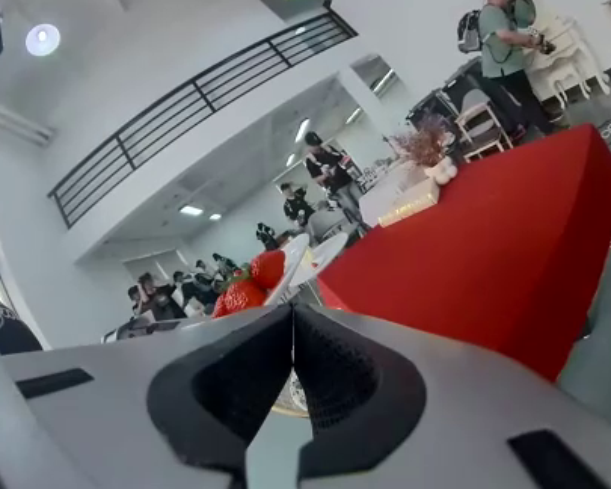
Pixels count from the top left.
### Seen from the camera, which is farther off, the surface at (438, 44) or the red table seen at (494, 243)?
the surface at (438, 44)

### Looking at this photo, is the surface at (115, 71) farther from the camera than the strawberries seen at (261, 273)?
yes

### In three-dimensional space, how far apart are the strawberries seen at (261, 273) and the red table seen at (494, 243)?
41 cm

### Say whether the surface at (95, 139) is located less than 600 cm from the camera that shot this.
yes

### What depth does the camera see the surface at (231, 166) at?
434 cm

